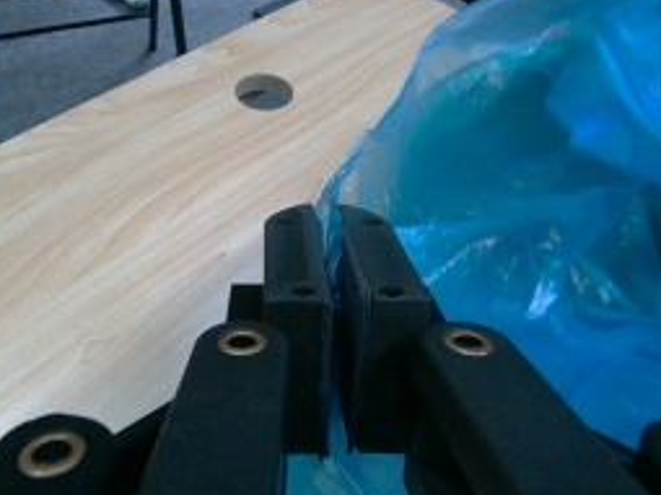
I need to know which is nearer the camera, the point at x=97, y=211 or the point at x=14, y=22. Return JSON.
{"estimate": "point at x=97, y=211"}
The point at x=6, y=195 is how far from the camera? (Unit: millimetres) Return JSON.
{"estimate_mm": 372}
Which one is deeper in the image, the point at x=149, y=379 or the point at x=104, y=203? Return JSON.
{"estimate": "point at x=104, y=203"}
